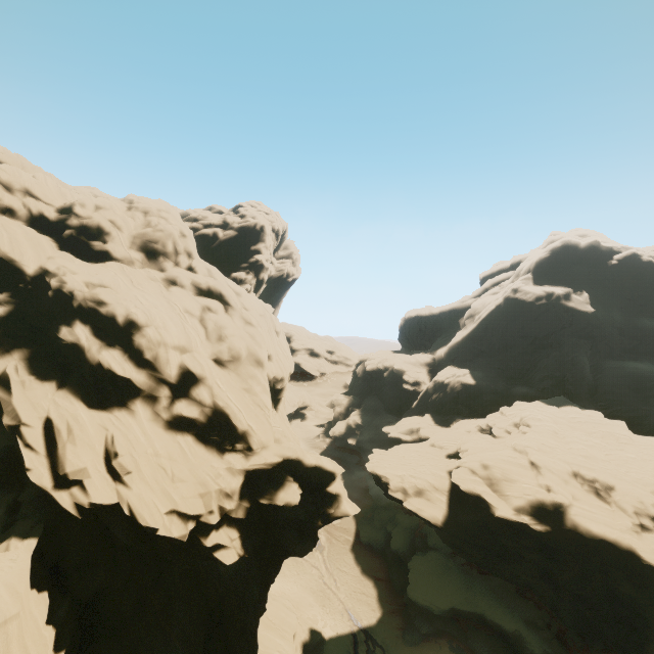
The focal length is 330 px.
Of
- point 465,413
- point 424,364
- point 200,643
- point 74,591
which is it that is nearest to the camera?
point 74,591

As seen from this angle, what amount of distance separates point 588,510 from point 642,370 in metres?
36.1

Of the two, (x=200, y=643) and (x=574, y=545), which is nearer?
(x=200, y=643)

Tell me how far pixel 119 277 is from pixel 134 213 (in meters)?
11.4

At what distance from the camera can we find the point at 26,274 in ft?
84.1

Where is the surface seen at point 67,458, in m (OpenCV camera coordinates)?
(-14.33, 7.27, 18.09)

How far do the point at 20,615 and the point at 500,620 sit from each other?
37.8m

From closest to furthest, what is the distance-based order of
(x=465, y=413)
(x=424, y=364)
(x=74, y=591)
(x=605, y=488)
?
(x=74, y=591) < (x=605, y=488) < (x=465, y=413) < (x=424, y=364)

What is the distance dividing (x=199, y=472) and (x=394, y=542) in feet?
114

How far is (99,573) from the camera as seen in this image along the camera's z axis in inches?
688

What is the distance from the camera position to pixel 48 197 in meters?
31.8

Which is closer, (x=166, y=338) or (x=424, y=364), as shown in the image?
(x=166, y=338)

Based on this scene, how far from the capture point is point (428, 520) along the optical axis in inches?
1224

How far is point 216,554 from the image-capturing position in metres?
19.6

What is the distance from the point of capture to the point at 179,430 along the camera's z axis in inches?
912

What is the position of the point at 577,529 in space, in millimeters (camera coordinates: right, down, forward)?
(20582, 16642, 26828)

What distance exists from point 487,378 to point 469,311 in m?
21.1

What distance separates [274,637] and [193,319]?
2992cm

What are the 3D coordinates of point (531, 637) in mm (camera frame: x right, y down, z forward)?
(18630, 28201, 29734)

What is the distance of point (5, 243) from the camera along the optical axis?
25.1 meters

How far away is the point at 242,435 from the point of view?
80.5 feet

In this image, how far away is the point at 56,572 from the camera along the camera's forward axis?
1716 cm
